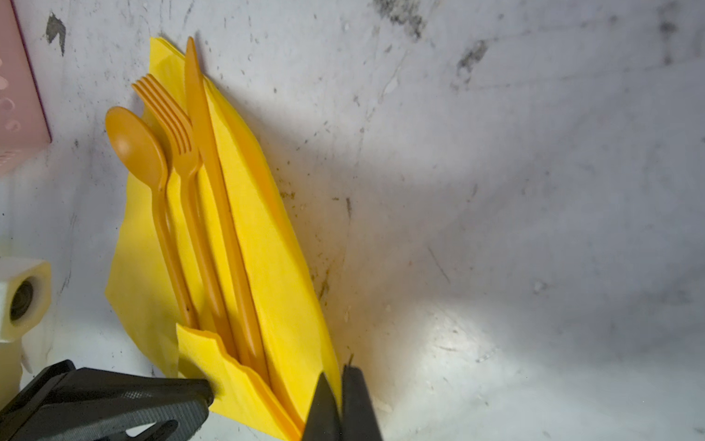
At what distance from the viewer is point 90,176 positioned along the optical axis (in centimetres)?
22.5

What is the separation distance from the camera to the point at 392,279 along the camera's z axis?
12.4 cm

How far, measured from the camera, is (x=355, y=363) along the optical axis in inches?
5.60

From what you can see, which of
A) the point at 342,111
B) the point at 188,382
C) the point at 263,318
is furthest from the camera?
the point at 188,382

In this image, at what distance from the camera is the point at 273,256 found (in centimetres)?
12.7

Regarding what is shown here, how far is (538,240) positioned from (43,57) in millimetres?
342

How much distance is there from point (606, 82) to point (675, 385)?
7.9cm

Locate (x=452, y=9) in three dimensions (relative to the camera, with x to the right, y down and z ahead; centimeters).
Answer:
(3.0, -6.0, 9.4)

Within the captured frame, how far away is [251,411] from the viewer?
0.507 ft

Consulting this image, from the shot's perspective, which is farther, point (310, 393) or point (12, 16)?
point (12, 16)

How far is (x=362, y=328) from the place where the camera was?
0.14 meters

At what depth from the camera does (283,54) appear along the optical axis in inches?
4.90

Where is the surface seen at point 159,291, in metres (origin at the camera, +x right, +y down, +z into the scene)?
(-0.123, 0.042, 0.194)

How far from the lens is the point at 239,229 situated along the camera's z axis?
0.14m

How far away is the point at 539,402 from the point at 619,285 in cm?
4.5

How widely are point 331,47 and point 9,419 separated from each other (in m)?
0.23

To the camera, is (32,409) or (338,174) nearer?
(338,174)

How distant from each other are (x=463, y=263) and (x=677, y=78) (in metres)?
0.07

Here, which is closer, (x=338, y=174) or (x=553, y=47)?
(x=553, y=47)

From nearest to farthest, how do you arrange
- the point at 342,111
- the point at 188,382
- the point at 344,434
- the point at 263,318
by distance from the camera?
the point at 344,434 → the point at 342,111 → the point at 263,318 → the point at 188,382

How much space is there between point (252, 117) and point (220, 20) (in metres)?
0.04

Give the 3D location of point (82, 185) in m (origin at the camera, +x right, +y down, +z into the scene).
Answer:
(-0.214, -0.026, 0.235)

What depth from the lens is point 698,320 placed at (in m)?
0.09
